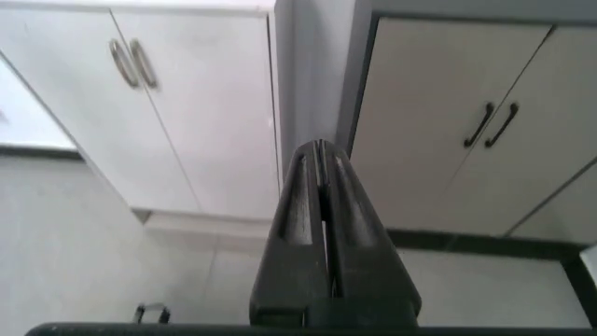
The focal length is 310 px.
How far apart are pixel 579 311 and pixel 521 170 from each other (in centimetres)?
67.8

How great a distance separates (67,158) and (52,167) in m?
0.069

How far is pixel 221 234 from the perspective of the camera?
1168 millimetres

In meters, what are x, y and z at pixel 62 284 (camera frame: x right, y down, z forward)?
(-0.824, 0.425, 1.074)

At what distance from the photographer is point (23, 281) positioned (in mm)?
1076

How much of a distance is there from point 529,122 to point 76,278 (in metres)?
1.467

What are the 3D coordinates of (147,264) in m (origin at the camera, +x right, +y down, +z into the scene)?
(-0.540, 0.366, 1.112)

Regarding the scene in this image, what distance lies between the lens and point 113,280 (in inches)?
42.66

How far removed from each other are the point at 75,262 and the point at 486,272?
1.524 m

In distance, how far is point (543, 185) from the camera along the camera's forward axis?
2.874 feet

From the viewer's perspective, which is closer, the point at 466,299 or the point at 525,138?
the point at 525,138

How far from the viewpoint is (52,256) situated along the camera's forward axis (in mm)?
1121

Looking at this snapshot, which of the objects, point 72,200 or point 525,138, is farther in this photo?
point 72,200

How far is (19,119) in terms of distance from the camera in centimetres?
116.0

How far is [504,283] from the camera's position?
3.616ft

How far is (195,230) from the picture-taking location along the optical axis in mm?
1176

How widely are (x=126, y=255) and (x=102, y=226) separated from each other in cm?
16.4

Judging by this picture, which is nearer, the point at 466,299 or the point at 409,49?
the point at 409,49

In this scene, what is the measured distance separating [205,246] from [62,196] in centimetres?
64.7

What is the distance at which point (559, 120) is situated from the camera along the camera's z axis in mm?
683

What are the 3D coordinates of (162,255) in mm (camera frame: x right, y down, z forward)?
(-492, 336, 1130)
